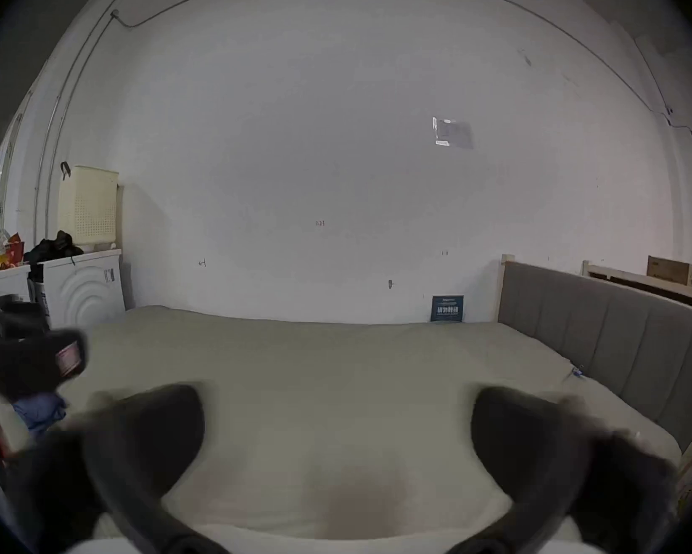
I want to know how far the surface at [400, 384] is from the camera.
about 600 mm
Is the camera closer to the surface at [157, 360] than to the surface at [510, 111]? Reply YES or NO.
YES
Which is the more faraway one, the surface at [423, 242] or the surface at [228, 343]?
the surface at [423, 242]
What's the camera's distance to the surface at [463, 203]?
about 1063 mm
